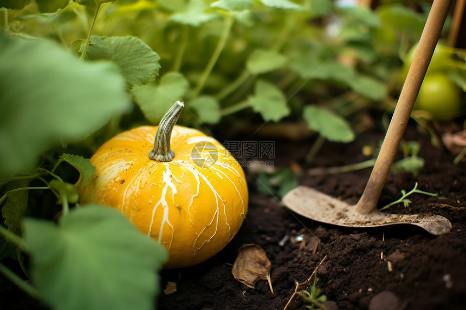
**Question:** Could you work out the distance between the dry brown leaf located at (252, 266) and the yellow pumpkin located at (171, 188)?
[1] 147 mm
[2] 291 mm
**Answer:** 1

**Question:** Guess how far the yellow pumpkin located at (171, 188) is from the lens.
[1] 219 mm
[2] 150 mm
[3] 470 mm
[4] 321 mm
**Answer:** 3

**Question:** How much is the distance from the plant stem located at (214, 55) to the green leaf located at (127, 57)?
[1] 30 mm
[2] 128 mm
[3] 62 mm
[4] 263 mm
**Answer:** 4

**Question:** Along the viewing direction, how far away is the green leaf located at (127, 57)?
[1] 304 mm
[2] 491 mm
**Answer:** 2

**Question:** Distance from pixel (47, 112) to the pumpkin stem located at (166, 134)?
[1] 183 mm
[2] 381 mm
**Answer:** 1

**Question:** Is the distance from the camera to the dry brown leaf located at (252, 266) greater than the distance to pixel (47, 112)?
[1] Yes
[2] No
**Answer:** 1

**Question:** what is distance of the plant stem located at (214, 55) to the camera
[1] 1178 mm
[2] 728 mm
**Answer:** 2

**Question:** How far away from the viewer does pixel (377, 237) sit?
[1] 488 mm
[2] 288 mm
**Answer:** 1

